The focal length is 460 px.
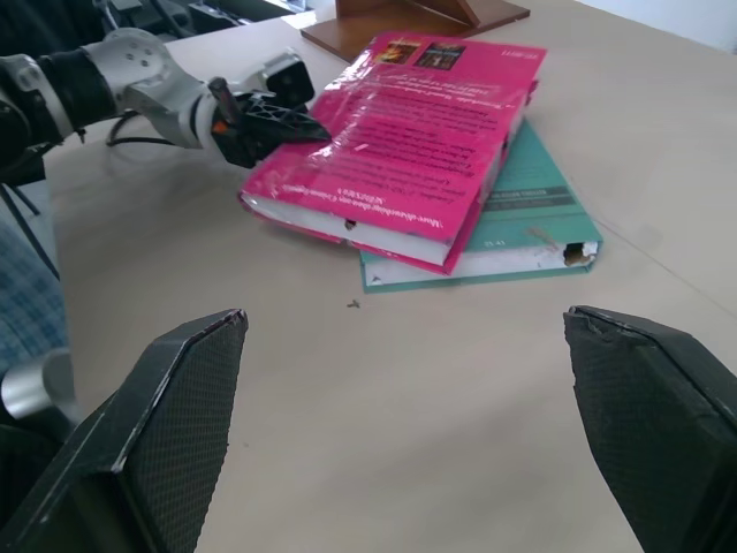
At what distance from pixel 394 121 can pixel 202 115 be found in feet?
0.518

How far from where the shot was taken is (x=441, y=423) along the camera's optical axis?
0.803ft

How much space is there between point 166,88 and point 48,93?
8.5 centimetres

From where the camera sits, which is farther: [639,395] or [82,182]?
[82,182]

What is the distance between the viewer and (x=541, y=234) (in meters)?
0.329

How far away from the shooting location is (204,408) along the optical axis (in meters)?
0.076

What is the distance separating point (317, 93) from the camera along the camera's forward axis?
526 mm

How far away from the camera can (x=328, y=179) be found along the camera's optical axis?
328 mm

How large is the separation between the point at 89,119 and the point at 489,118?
0.329 metres

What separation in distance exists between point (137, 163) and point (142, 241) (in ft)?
0.404

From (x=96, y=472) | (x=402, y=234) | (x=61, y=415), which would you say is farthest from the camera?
(x=61, y=415)

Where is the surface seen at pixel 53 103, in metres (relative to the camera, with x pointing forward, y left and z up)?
(0.347, 0.242, 0.136)

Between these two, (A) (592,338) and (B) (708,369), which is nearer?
(B) (708,369)

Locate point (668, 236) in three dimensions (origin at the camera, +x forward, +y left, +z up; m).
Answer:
(0.337, -0.227, 0.031)

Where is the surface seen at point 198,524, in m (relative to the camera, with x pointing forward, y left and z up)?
(0.071, 0.026, -0.039)

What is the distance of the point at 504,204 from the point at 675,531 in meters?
0.304

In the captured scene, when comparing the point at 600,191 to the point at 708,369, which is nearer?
the point at 708,369

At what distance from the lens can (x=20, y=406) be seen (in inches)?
15.55

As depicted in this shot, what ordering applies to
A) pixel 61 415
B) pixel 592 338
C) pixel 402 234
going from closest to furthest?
pixel 592 338
pixel 402 234
pixel 61 415

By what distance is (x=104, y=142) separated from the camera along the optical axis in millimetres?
487

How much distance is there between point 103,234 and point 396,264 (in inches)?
10.02

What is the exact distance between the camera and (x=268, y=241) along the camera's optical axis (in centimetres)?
36.6

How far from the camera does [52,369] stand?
415mm
